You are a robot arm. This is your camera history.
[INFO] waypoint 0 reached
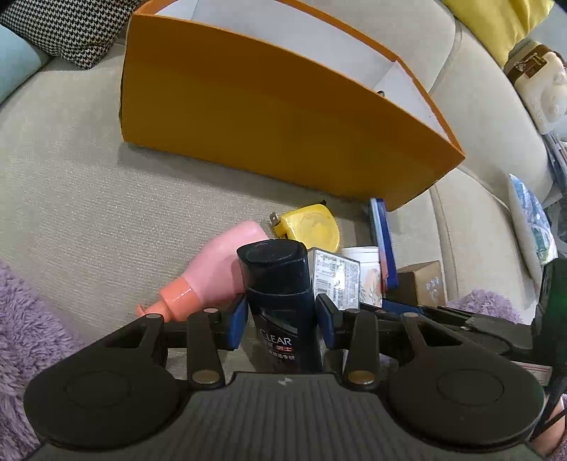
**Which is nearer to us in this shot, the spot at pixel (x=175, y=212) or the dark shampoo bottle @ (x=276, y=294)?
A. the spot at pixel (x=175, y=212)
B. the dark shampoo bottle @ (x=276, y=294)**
B

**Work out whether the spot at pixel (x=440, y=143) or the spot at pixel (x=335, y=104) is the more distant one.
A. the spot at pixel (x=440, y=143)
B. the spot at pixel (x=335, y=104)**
A

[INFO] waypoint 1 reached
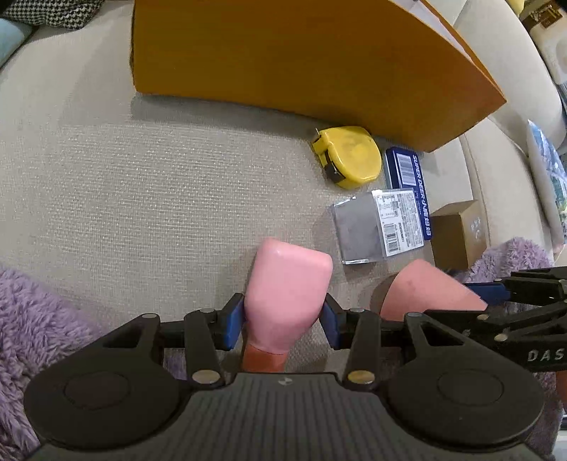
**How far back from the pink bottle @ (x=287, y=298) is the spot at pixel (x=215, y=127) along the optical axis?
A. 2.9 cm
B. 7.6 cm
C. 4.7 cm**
C

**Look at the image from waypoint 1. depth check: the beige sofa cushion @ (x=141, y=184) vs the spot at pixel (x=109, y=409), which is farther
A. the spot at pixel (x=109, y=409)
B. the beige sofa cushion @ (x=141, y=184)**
B

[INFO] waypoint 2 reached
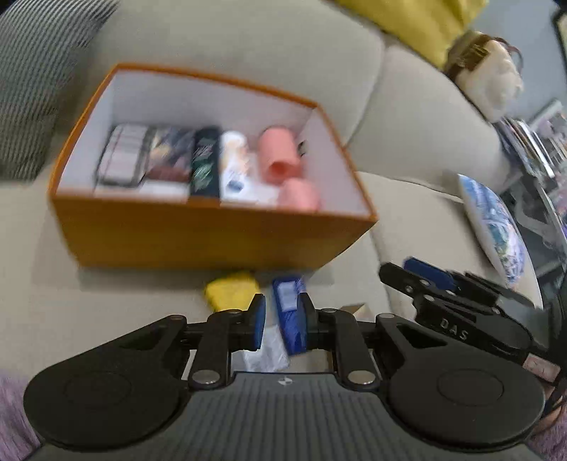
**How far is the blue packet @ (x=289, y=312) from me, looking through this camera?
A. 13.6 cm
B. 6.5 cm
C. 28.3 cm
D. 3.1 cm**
C

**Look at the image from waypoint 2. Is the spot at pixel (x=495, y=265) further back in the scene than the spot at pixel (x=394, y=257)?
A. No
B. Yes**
B

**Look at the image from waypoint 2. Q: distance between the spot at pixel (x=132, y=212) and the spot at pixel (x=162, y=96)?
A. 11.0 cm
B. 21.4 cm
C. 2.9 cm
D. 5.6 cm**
B

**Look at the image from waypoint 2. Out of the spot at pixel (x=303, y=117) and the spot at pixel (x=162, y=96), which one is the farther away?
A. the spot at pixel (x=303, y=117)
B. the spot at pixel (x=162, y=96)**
A

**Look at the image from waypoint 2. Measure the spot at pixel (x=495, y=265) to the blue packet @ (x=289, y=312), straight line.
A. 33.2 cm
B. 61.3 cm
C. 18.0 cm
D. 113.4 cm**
B

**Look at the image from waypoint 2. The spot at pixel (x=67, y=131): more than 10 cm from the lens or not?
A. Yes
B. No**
A

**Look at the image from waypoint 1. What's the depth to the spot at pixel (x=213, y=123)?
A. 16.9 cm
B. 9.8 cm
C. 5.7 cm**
A

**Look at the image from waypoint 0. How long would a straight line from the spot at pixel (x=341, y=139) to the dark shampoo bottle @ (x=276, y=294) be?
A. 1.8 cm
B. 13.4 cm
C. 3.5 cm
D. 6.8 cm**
B

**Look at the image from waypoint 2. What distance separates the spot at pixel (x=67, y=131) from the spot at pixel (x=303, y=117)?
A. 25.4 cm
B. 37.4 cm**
B

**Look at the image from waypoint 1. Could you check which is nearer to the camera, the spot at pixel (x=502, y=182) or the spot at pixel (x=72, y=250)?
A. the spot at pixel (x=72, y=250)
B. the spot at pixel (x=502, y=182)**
A

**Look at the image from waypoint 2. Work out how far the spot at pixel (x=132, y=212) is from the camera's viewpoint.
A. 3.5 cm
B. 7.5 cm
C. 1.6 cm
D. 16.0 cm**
D

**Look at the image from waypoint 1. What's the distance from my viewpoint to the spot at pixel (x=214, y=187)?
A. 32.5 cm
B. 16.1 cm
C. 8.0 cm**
B

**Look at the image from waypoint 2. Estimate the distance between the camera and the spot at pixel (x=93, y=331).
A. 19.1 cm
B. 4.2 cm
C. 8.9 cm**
A

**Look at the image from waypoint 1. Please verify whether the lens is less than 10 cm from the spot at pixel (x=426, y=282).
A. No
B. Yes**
A

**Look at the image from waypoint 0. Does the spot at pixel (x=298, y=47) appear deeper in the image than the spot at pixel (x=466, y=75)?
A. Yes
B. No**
B

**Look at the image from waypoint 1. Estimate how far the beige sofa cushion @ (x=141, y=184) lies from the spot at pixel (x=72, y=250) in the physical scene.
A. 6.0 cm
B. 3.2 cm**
A

